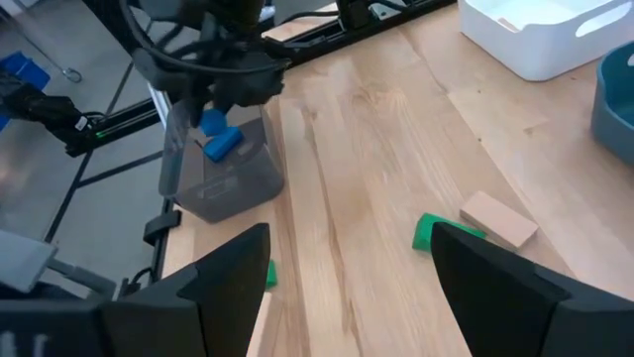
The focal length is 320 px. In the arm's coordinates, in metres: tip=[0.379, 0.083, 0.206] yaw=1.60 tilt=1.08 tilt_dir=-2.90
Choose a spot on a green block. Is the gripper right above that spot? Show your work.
Green block: pixel (421, 244)
Going straight down, the gripper lands at: (427, 353)
Offset right in the image ~ 0.015 m
Offset up in the image ~ 0.091 m
Image right, in the arm's axes = (cos(yaw), sin(yaw)) = (cos(1.60), sin(1.60)) = (-0.029, 1.000)
Image up, in the arm's axes = (-sin(yaw), cos(yaw)) = (-1.000, -0.029)
Move = offset right * image right + offset up * image up = 0.015 * (-0.029, 1.000) + 0.091 * (-1.000, -0.029) = (-0.091, 0.012) m
Goal = tip + move = (0.379, 0.083) + (-0.091, 0.012) = (0.288, 0.095) m
Distance to move = sqrt((-0.091)**2 + 0.012**2) = 0.092 m
Lined up (within 0.02 m)? 0.092 >= 0.02, so no
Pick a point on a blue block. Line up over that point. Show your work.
Blue block: pixel (221, 144)
Going straight down, the gripper lands at: (427, 353)
Offset right in the image ~ -0.240 m
Offset up in the image ~ 0.295 m
Image right, in the arm's axes = (cos(yaw), sin(yaw)) = (cos(1.60), sin(1.60)) = (-0.029, 1.000)
Image up, in the arm's axes = (-sin(yaw), cos(yaw)) = (-1.000, -0.029)
Move = offset right * image right + offset up * image up = -0.240 * (-0.029, 1.000) + 0.295 * (-1.000, -0.029) = (-0.288, -0.249) m
Goal = tip + move = (0.379, 0.083) + (-0.288, -0.249) = (0.091, -0.166) m
Distance to move = sqrt((-0.288)**2 + (-0.249)**2) = 0.381 m
Lined up already (within 0.02 m)? 0.381 >= 0.02, so no
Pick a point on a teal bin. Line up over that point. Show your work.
Teal bin: pixel (617, 83)
Going straight down, the gripper lands at: (427, 353)
Offset right in the image ~ 0.223 m
Offset up in the image ~ 0.207 m
Image right, in the arm's axes = (cos(yaw), sin(yaw)) = (cos(1.60), sin(1.60)) = (-0.029, 1.000)
Image up, in the arm's axes = (-sin(yaw), cos(yaw)) = (-1.000, -0.029)
Move = offset right * image right + offset up * image up = 0.223 * (-0.029, 1.000) + 0.207 * (-1.000, -0.029) = (-0.213, 0.217) m
Goal = tip + move = (0.379, 0.083) + (-0.213, 0.217) = (0.166, 0.300) m
Distance to move = sqrt((-0.213)**2 + 0.217**2) = 0.304 m
Lined up already (within 0.02 m)? 0.304 >= 0.02, so no
